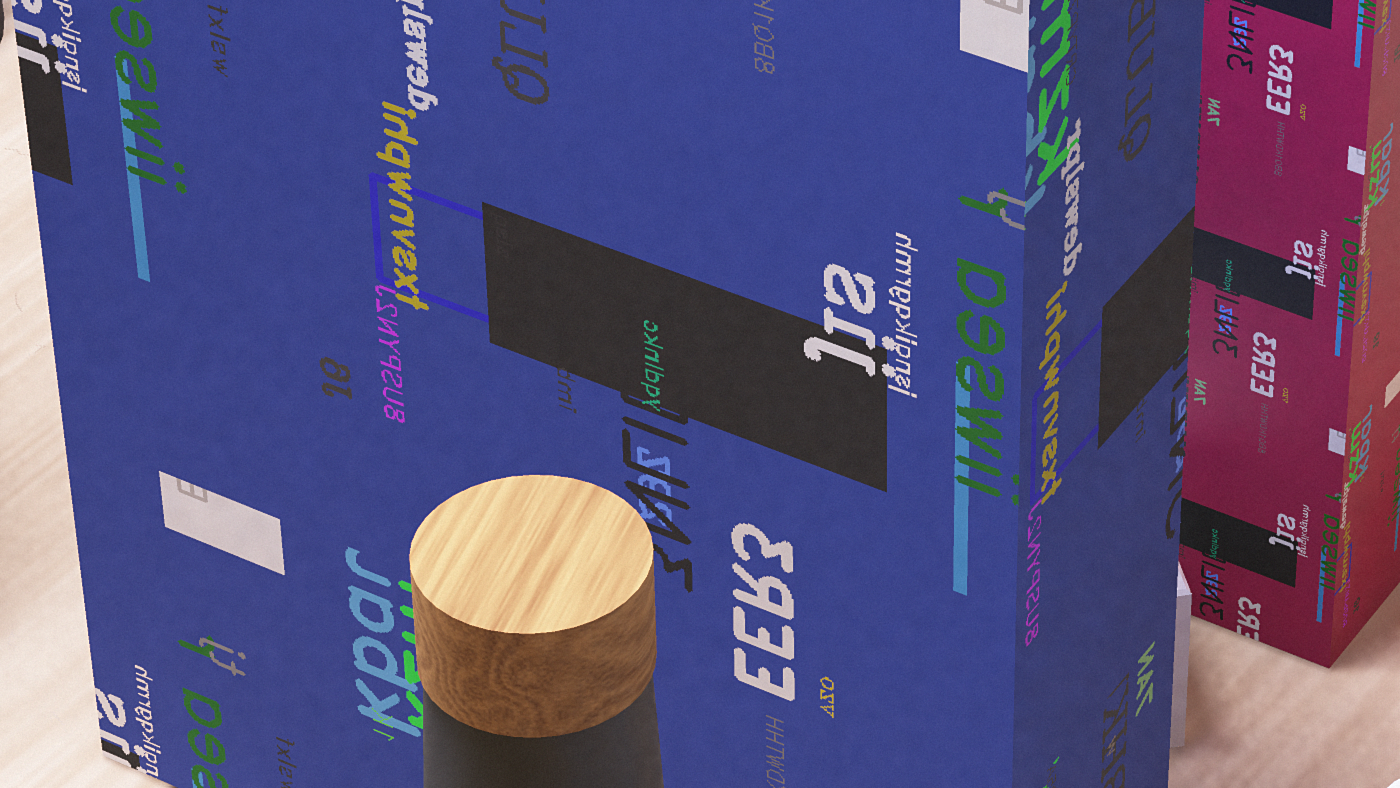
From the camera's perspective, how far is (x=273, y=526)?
2.997 feet

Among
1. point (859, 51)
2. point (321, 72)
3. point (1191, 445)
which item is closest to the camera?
point (859, 51)

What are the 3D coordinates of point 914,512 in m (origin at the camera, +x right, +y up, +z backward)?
(0.033, -0.018, -0.825)

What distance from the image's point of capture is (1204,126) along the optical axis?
93.3 cm

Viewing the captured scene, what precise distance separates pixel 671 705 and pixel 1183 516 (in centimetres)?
14.4

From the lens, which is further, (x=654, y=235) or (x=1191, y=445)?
(x=1191, y=445)

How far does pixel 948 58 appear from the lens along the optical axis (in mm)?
769

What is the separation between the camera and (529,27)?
81.2 cm

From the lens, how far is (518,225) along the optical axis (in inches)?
32.99

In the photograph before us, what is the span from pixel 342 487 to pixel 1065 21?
184 mm

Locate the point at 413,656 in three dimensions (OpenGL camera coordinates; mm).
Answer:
(-48, -44, -912)

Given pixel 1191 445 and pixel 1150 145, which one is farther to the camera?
pixel 1191 445

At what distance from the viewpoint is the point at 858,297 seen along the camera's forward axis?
0.806m

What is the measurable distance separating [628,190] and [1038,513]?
7.9 cm

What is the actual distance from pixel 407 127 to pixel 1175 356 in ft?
0.412

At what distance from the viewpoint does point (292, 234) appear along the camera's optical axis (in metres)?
0.869

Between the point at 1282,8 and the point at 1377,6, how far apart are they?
0.018m

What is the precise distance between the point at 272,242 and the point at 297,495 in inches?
2.08

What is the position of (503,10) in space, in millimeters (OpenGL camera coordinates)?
(-30, 58, -813)

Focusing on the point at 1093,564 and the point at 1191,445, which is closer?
the point at 1093,564

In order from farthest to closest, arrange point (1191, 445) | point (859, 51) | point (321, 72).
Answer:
point (1191, 445) → point (321, 72) → point (859, 51)

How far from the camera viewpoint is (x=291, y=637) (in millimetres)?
928

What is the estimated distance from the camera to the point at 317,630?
3.028ft
